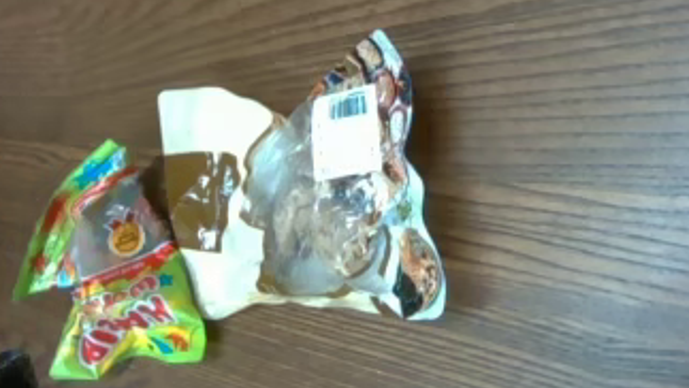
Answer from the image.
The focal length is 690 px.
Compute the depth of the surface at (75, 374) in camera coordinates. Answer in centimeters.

Approx. 50.3 centimeters.

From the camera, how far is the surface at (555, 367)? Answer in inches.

Approx. 14.2 inches.

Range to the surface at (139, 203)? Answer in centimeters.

Approx. 48.9 centimeters.

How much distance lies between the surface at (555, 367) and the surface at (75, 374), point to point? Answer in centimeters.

Approx. 33.1 centimeters.

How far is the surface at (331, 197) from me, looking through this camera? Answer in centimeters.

Approx. 39.4 centimeters.

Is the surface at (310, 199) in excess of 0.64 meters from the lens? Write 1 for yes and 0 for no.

0

